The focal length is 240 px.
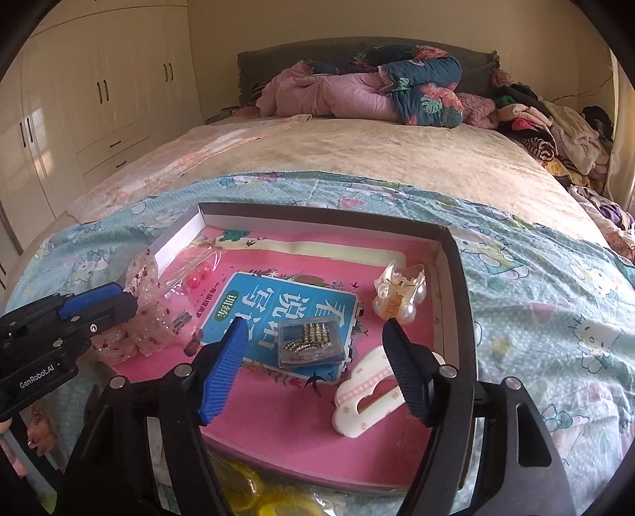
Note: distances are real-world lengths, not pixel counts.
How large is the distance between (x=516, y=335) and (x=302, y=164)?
0.449m

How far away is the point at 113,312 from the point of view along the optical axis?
0.116 meters

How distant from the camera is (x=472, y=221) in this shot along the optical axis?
28.5 cm

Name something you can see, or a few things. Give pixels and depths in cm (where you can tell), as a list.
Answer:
- sheer pink bow hair accessory [147,318]: 13.9 cm
- Hello Kitty sheet [556,310]
- shallow box tray [318,216]: 25.8 cm

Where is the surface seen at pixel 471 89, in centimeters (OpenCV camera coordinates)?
(108.3, -118.5, 110.5)

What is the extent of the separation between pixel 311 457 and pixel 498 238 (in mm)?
316

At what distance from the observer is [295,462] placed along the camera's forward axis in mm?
110

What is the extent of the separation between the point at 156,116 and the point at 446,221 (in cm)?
264.3

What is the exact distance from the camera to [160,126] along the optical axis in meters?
1.797

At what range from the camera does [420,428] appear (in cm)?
11.8

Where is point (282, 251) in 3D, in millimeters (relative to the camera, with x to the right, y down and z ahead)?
(-34, -10, 258)

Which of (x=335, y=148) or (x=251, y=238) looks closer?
(x=251, y=238)

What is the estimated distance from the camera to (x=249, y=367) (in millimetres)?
161

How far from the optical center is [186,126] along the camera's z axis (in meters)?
2.127

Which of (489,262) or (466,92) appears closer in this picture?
(489,262)

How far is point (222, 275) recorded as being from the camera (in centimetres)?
23.4

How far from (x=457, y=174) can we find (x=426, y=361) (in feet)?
1.608

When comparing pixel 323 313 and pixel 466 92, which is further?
pixel 466 92
